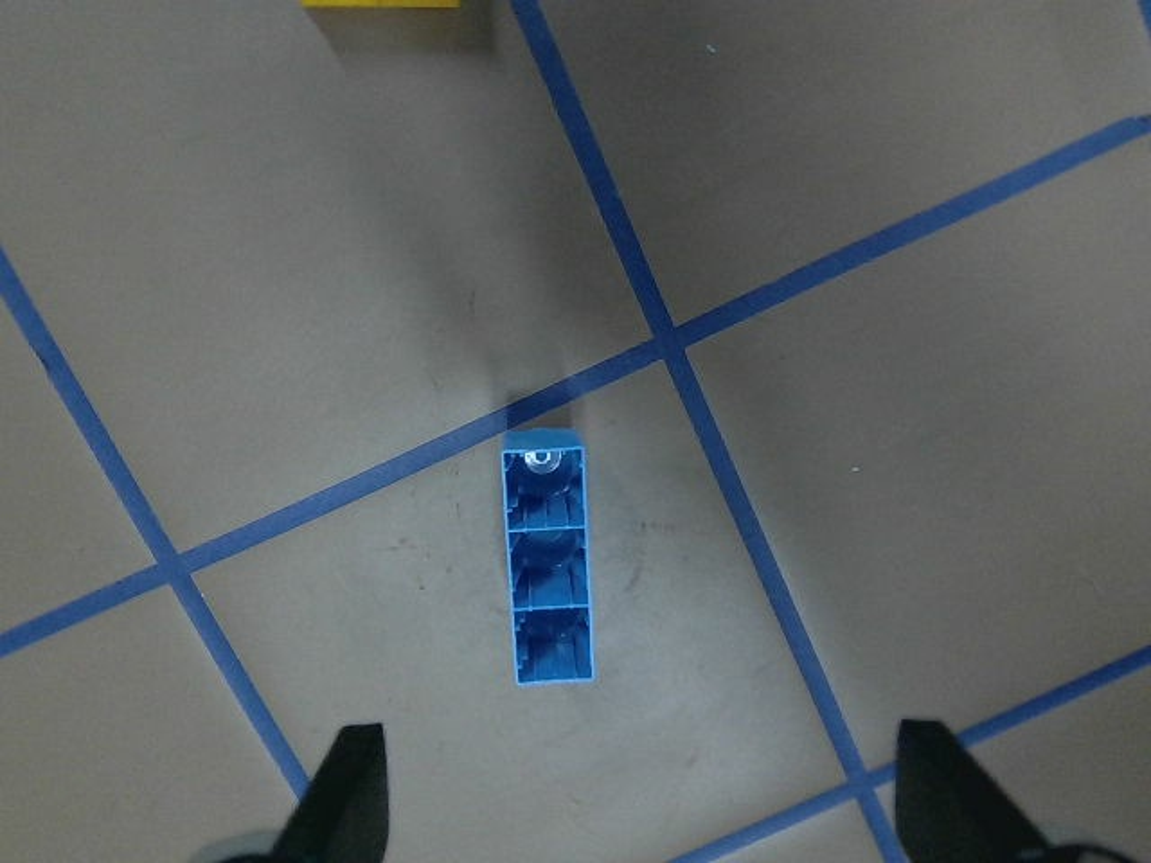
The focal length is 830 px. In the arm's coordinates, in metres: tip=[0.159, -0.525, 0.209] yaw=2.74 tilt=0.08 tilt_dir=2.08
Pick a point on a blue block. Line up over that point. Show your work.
Blue block: at (545, 462)
Where the gripper would land: (588, 512)
Offset right in the picture ≈ -0.016 m
Offset up in the picture ≈ 0.016 m
Picture right, in the arm's axes = (cos(yaw), sin(yaw)) = (cos(2.74), sin(2.74)) = (-0.920, 0.391)
Picture up, in the arm's axes = (-sin(yaw), cos(yaw)) = (-0.391, -0.920)
Move = offset right × picture right + offset up × picture up = -0.016 × (-0.920, 0.391) + 0.016 × (-0.391, -0.920) = (0.008, -0.021) m
Goal = tip + move = (0.159, -0.525) + (0.008, -0.021) = (0.167, -0.546) m
Distance to move = √(0.008² + (-0.021)²) = 0.022 m
Already lined up (within 0.02 m)? 0.022 ≥ 0.02, so no
